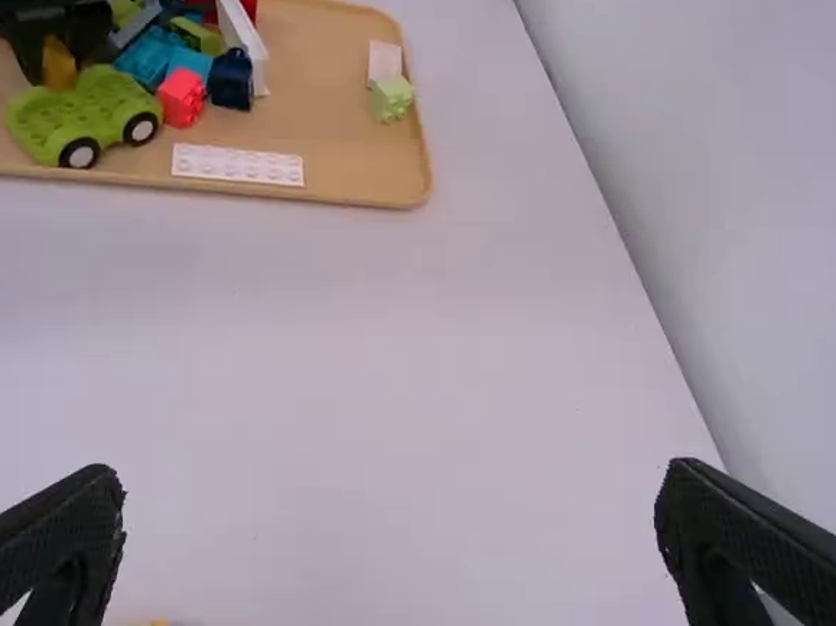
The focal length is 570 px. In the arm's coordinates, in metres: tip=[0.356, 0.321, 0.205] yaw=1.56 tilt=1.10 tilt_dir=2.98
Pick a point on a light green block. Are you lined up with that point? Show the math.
Light green block: at (392, 98)
Spot straight below the gripper: (261, 624)
Offset right in the picture ≈ 0.058 m
Offset up in the picture ≈ 0.394 m
Picture right, in the arm's axes = (cos(yaw), sin(yaw)) = (cos(1.56), sin(1.56)) = (0.011, 1.000)
Picture up, in the arm's axes = (-sin(yaw), cos(yaw)) = (-1.000, 0.011)
Move = offset right · picture right + offset up · picture up = 0.058 · (0.011, 1.000) + 0.394 · (-1.000, 0.011) = (-0.393, 0.062) m
Goal = tip + move = (0.356, 0.321) + (-0.393, 0.062) = (-0.037, 0.383) m
Length of the move = √((-0.393)² + 0.062²) = 0.398 m
Lined up (within 0.02 m)? 0.398 ≥ 0.02, so no
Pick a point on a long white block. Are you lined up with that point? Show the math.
Long white block: at (237, 166)
Spot straight below the gripper: (261, 624)
Offset right in the picture ≈ -0.058 m
Offset up in the picture ≈ 0.294 m
Picture right, in the arm's axes = (cos(yaw), sin(yaw)) = (cos(1.56), sin(1.56)) = (0.011, 1.000)
Picture up, in the arm's axes = (-sin(yaw), cos(yaw)) = (-1.000, 0.011)
Move = offset right · picture right + offset up · picture up = -0.058 · (0.011, 1.000) + 0.294 · (-1.000, 0.011) = (-0.295, -0.055) m
Goal = tip + move = (0.356, 0.321) + (-0.295, -0.055) = (0.061, 0.266) m
Length of the move = √((-0.295)² + (-0.055)²) = 0.300 m
Lined up (within 0.02 m)? 0.300 ≥ 0.02, so no
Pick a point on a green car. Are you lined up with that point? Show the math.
Green car: at (83, 113)
Spot straight below the gripper: (261, 624)
Offset right in the picture ≈ -0.166 m
Offset up in the picture ≈ 0.301 m
Picture right, in the arm's axes = (cos(yaw), sin(yaw)) = (cos(1.56), sin(1.56)) = (0.011, 1.000)
Picture up, in the arm's axes = (-sin(yaw), cos(yaw)) = (-1.000, 0.011)
Move = offset right · picture right + offset up · picture up = -0.166 · (0.011, 1.000) + 0.301 · (-1.000, 0.011) = (-0.303, -0.163) m
Goal = tip + move = (0.356, 0.321) + (-0.303, -0.163) = (0.053, 0.158) m
Length of the move = √((-0.303)² + (-0.163)²) = 0.344 m
Lined up (within 0.02 m)? 0.344 ≥ 0.02, so no
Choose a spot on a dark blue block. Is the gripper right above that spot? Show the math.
Dark blue block: at (231, 78)
Spot straight below the gripper: (261, 624)
Offset right in the picture ≈ -0.075 m
Offset up in the picture ≈ 0.365 m
Picture right, in the arm's axes = (cos(yaw), sin(yaw)) = (cos(1.56), sin(1.56)) = (0.011, 1.000)
Picture up, in the arm's axes = (-sin(yaw), cos(yaw)) = (-1.000, 0.011)
Move = offset right · picture right + offset up · picture up = -0.075 · (0.011, 1.000) + 0.365 · (-1.000, 0.011) = (-0.366, -0.071) m
Goal = tip + move = (0.356, 0.321) + (-0.366, -0.071) = (-0.010, 0.250) m
Length of the move = √((-0.366)² + (-0.071)²) = 0.373 m
Lined up (within 0.02 m)? 0.373 ≥ 0.02, so no
